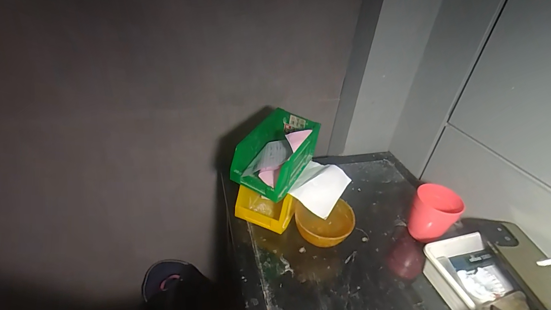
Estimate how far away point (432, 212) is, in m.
0.513
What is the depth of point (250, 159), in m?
0.478
